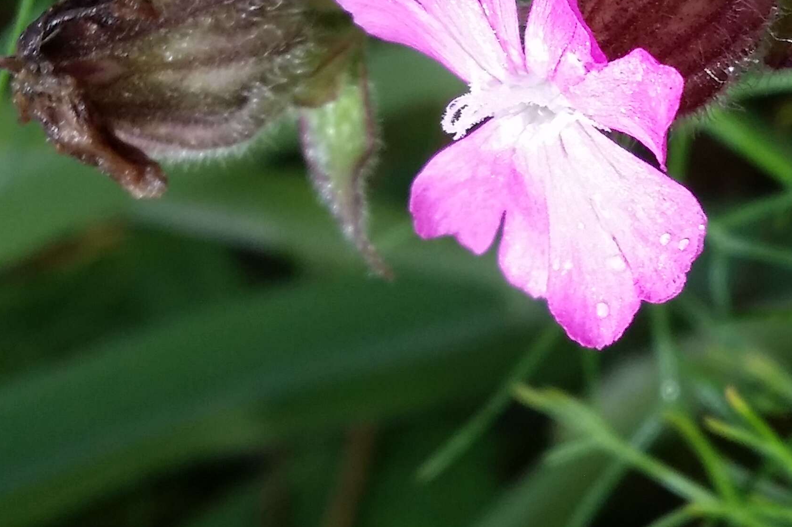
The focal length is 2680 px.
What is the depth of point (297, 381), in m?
0.18
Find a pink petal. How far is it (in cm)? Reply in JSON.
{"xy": [610, 234], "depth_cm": 11.0}
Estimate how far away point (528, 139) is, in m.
0.11
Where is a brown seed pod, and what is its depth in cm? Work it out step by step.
Position in the image: (166, 58)
Opposite edges: (18, 105), (315, 7)
Apparent size = √((315 − 18)² + (105 − 7)²) = 313 px
Actual size ≈ 1.4 cm
Distance from the camera = focal length × actual size ÷ apparent size = 2680 × 1.4 ÷ 313 = 12.0 cm
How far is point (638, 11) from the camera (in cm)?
11.4
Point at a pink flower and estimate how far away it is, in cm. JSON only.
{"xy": [538, 131], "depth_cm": 11.4}
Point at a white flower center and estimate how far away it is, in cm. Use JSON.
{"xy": [508, 105], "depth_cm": 11.2}
